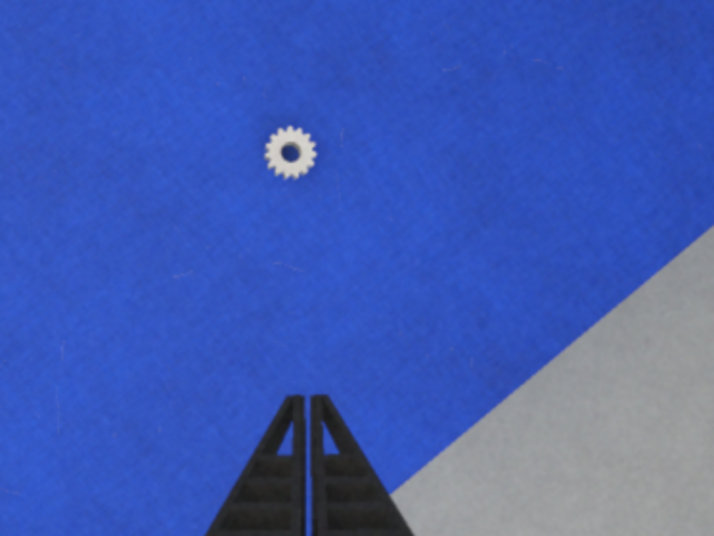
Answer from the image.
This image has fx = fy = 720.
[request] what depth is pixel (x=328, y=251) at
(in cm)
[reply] It's about 40.5 centimetres away.
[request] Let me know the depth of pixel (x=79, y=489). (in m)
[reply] The depth is 0.384 metres.
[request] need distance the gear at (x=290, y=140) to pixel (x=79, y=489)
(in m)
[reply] I get 0.221 metres.
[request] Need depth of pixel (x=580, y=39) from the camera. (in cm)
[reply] Roughly 42.8 centimetres from the viewpoint.
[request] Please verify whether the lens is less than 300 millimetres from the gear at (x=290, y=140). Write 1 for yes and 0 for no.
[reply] 0
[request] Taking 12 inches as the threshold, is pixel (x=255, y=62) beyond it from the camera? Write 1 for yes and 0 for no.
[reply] 1
